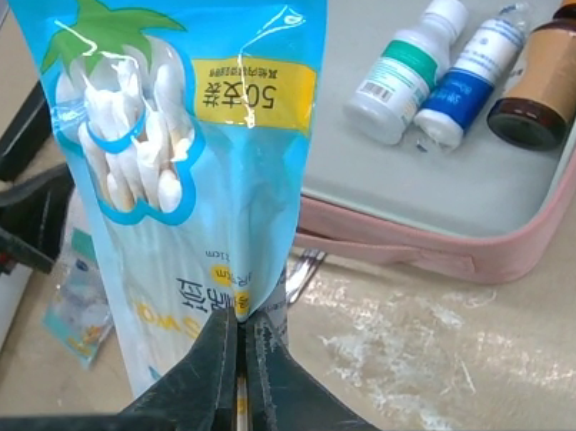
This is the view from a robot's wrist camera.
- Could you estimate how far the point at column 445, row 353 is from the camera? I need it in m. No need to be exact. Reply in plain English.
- I'd say 0.36 metres.
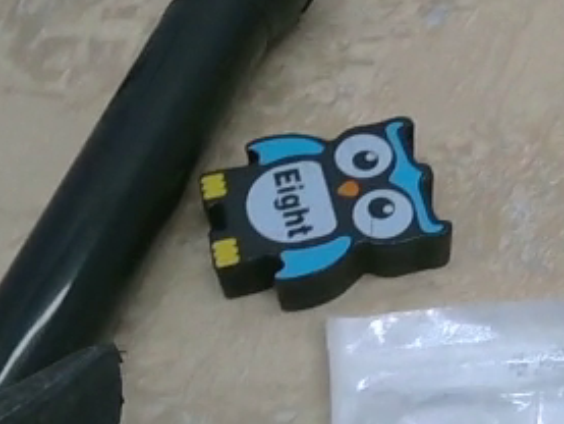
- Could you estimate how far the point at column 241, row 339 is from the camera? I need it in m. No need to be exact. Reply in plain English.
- I'd say 0.23 metres.
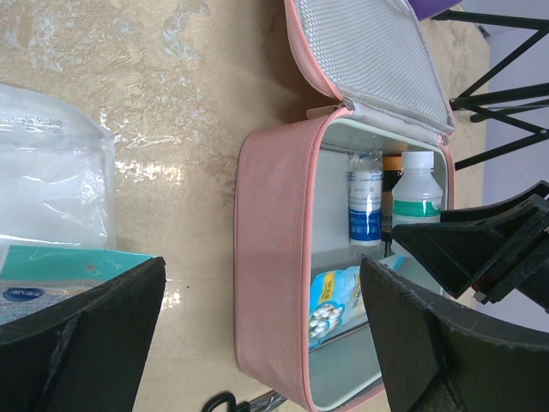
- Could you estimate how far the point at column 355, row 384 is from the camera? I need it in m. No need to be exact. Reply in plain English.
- I'd say 0.28 metres.
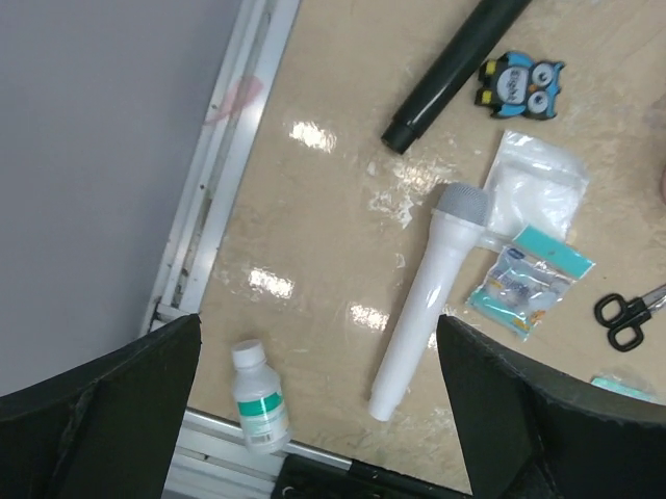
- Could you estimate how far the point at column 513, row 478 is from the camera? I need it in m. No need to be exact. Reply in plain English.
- I'd say 0.08 metres.
